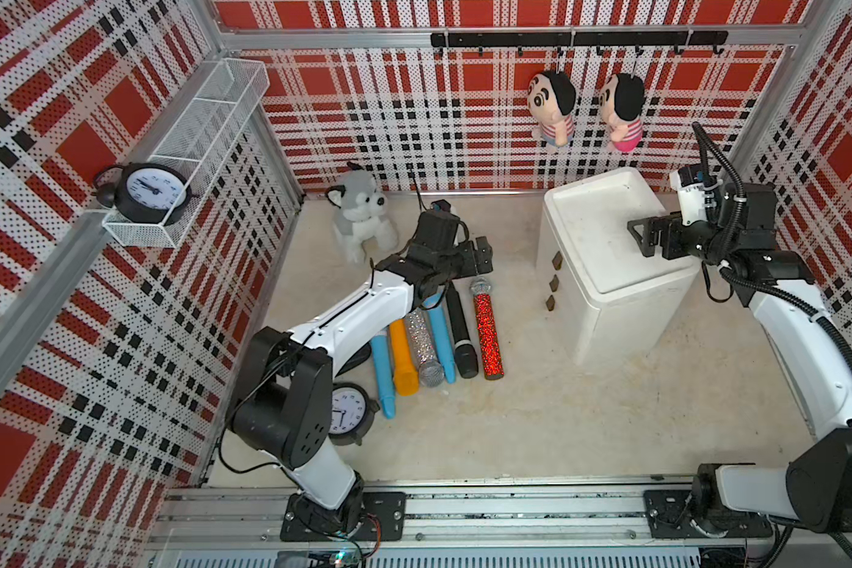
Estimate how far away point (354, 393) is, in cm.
85.9
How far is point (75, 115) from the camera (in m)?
0.616
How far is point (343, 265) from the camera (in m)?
1.087
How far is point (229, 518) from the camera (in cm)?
76.3
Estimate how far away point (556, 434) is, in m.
0.839
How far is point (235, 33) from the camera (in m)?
0.895
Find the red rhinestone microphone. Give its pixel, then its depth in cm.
(489, 342), 92.5 cm
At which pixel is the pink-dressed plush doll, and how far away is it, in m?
(622, 95), 0.955 m
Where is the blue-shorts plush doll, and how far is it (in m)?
(552, 96), 0.928 m
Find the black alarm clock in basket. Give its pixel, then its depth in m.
(158, 194), 0.653 m
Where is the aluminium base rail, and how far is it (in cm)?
(623, 531), 74.1 cm
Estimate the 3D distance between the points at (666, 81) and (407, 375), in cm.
85.8
